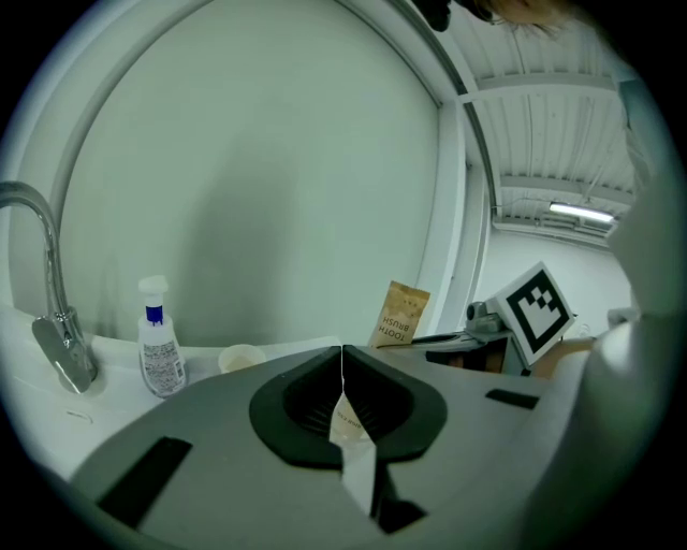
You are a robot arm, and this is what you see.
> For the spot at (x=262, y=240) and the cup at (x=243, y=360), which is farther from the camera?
the spot at (x=262, y=240)
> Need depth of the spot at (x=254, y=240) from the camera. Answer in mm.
around 370 millimeters
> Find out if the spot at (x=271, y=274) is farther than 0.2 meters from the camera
yes
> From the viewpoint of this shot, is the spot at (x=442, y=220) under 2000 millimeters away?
yes
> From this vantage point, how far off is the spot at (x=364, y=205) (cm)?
around 57.5 centimeters
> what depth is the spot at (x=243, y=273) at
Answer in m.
around 0.367 meters
